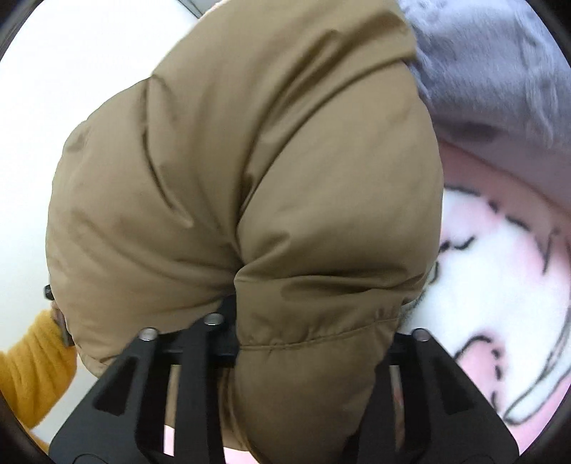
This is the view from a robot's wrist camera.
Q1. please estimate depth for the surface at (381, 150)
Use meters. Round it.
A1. Around 0.05 meters.

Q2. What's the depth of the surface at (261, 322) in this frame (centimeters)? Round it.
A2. Around 6 centimeters.

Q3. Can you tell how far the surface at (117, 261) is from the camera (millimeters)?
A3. Around 84 millimeters.

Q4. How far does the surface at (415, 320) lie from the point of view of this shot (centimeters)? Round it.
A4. Around 11 centimeters.

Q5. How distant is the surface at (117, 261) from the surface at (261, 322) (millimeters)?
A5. Around 80 millimeters.

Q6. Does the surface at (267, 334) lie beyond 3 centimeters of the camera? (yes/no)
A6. Yes.

